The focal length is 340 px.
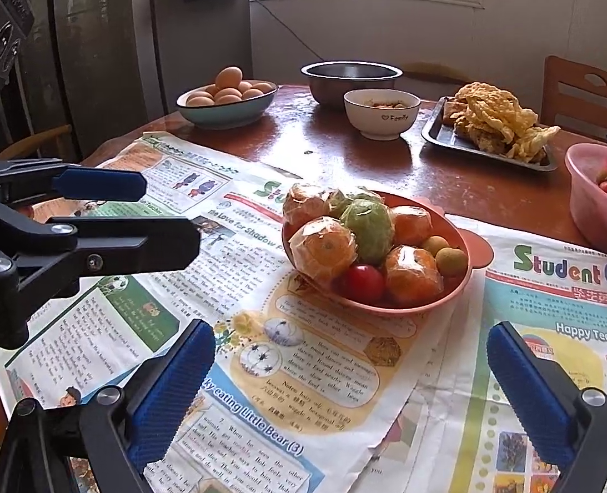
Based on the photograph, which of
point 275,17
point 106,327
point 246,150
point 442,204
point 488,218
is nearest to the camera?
point 106,327

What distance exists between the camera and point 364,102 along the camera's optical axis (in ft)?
1.672

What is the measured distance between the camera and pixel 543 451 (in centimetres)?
5.8

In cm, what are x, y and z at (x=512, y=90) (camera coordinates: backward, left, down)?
(-101.8, -78.0, -59.8)

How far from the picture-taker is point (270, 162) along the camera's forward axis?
435mm

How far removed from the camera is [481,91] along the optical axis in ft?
1.408

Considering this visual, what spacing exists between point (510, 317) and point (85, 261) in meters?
0.262

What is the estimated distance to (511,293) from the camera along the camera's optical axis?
0.237 metres

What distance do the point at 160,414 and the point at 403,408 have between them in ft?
0.492

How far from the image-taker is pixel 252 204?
1.142ft

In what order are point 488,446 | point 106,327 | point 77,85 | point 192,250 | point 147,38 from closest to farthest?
point 192,250, point 488,446, point 106,327, point 147,38, point 77,85

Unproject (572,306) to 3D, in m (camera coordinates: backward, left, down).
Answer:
(-0.216, -0.220, 0.054)

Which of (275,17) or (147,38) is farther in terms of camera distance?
(275,17)

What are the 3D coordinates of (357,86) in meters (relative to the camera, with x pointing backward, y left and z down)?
(-0.516, -0.084, -0.265)

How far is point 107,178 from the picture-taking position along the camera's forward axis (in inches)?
6.77

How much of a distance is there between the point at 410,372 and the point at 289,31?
1351mm

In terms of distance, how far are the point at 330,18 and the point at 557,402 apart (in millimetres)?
1383

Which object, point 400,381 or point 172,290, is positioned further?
point 172,290

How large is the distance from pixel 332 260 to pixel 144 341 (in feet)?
0.499

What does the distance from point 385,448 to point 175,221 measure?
15.8cm

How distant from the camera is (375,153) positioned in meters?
0.442

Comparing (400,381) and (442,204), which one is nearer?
(400,381)

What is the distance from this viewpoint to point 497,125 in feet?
1.285
